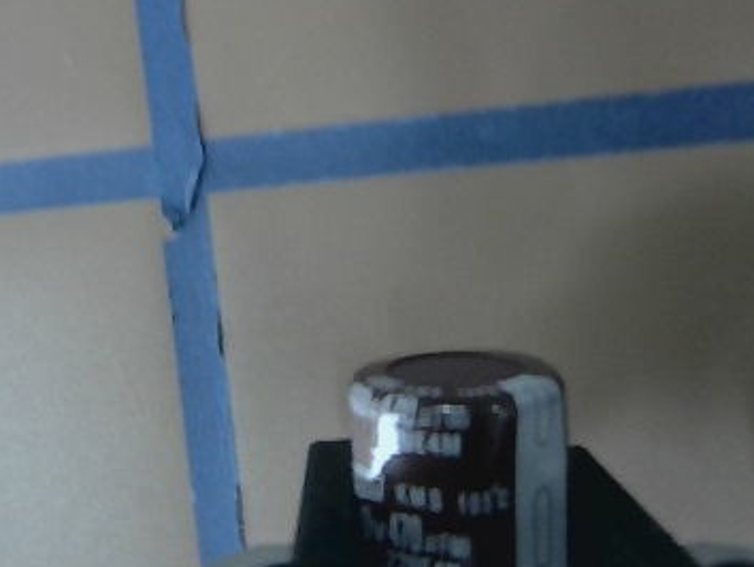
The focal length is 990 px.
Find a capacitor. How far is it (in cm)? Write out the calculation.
Location: (459, 431)
Opposite edges: (358, 506), (565, 502)
Apparent size = sqrt((565 - 358)**2 + (506 - 502)**2) = 207 px
Real size ~ 2.8 cm
Depth = focal length * real size / apparent size = 990 * 2.8 / 207 = 13.4 cm
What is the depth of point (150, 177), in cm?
18.5
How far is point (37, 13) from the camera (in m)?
0.189
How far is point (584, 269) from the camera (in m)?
0.169
